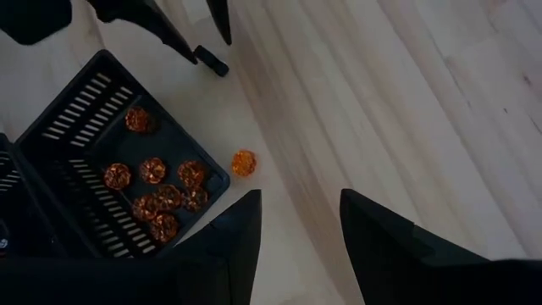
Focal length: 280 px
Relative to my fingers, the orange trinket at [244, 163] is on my left.
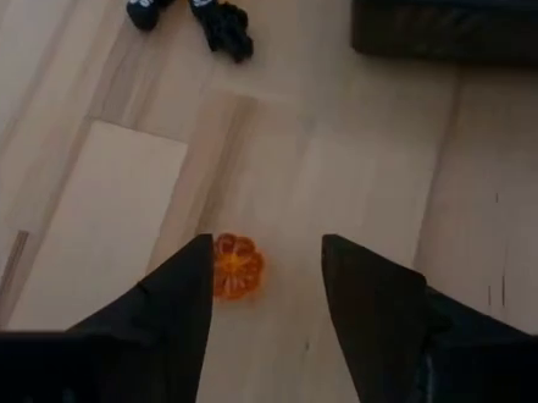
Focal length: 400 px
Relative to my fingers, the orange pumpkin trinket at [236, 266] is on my left.
